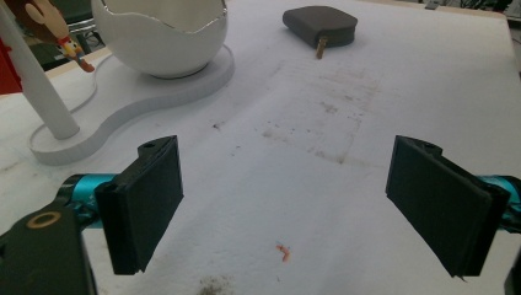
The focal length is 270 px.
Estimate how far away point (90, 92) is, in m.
0.297
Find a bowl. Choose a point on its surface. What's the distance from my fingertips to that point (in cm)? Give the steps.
Where the fingertips would meet: pixel (283, 165), depth: about 11.4 cm
Bowl: pixel (164, 35), depth: about 24.2 cm
Forward = object depth - fingertip depth = 24.2 - 11.4 = 12.8 cm
Right of the fingertips: about -9.8 cm
Down from the fingertips: about -11.0 cm
Distance = sqrt(forward^2 + right^2 + down^2) = sqrt(12.8^2 + (-9.8)^2 + (-11.0)^2) = 19.5 cm
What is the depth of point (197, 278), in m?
0.152
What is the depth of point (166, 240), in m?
0.170
